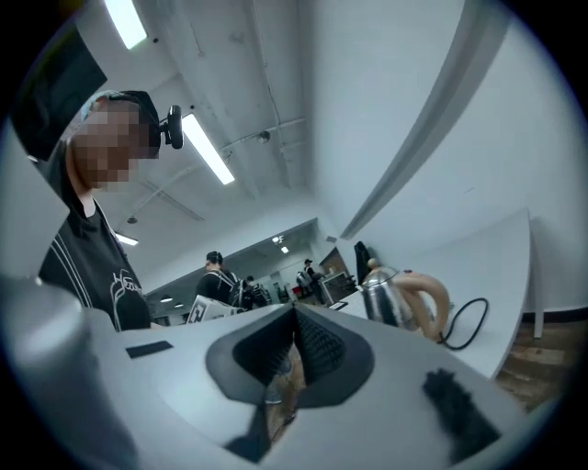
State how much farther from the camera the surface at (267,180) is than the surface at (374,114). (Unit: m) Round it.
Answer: 2.26 meters
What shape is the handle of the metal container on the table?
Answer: It is a curved loop.
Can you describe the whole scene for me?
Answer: A wide fisheye view looks over a pale table in a large room with white walls and strip lights on the ceiling. A person in a dark top with head-mounted gear stands at the left, and a metal kettle with a light tan handle is on the right. Dark gripper jaws are in the foreground, and more people are in the background.
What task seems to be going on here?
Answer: Someone seems to be using or testing a gripper at a table, but the exact task isn't clear.
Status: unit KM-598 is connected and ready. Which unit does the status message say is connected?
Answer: Unit KM-598
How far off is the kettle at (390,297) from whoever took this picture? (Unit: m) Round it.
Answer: 0.22 meters
